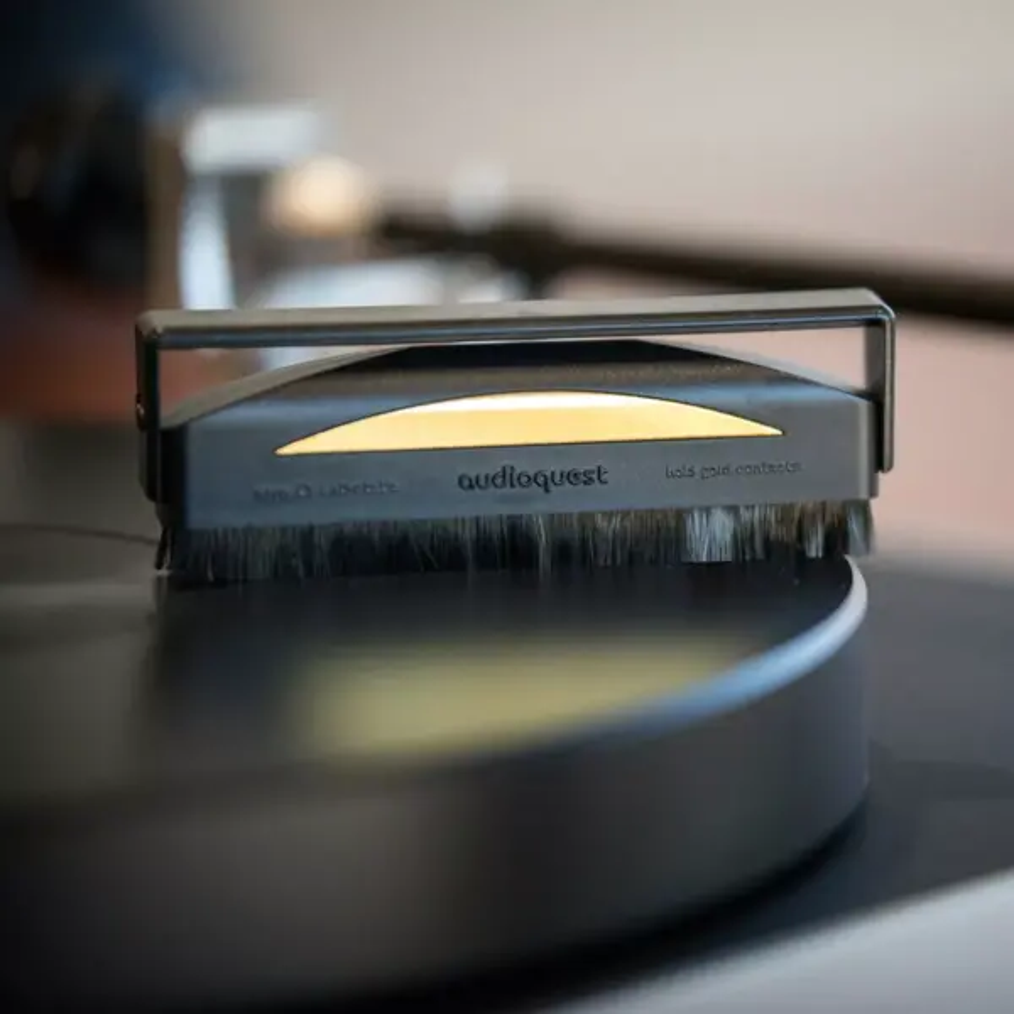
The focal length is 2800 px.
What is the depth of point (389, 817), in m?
0.34
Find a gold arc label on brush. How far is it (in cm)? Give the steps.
Pixel: (524, 426)
Edge pixels: (276, 452), (773, 426)
Size in pixels = √((773 − 276)² + (452 − 426)²) = 498 px
Actual size ≈ 7.0 cm
Depth = focal length × actual size / size in pixels = 2800 × 7.0 / 498 = 39.4 cm
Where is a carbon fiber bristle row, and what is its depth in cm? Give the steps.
Pixel: (523, 541)
Edge pixels: (158, 561), (872, 526)
Size in pixels = √((872 − 158)² + (561 − 526)²) = 715 px
Actual size ≈ 10.3 cm
Depth = focal length × actual size / size in pixels = 2800 × 10.3 / 715 = 40.3 cm
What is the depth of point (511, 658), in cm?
37.1
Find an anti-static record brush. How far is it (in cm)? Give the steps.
Pixel: (512, 438)
Edge pixels: (142, 453), (893, 428)
Size in pixels = √((893 − 142)² + (453 − 428)²) = 751 px
Actual size ≈ 10.6 cm
Depth = focal length × actual size / size in pixels = 2800 × 10.6 / 751 = 39.5 cm
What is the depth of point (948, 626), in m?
0.46
